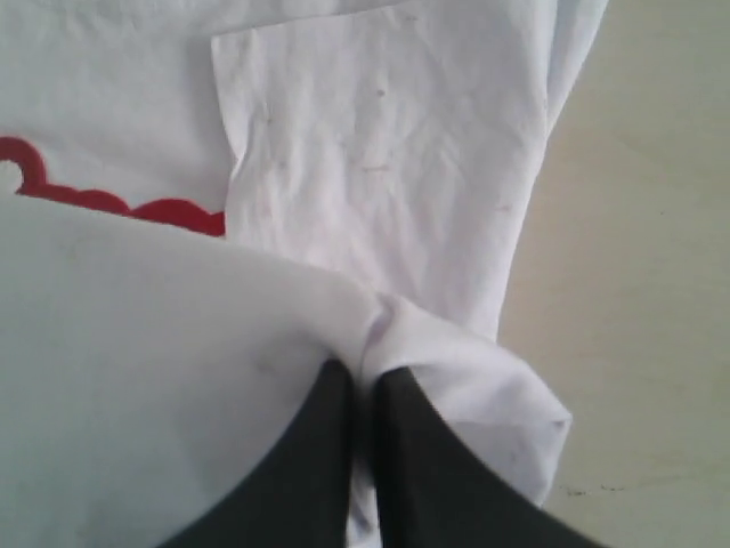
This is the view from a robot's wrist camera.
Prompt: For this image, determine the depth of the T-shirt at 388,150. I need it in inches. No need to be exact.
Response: about 10 inches

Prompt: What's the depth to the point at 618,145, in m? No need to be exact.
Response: about 0.25 meters

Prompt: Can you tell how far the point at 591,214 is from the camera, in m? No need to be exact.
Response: about 0.25 meters

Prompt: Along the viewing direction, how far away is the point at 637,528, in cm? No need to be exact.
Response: about 24 centimeters

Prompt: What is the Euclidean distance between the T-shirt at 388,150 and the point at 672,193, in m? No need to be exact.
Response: about 0.13 meters

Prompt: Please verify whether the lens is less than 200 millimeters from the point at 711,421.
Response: no

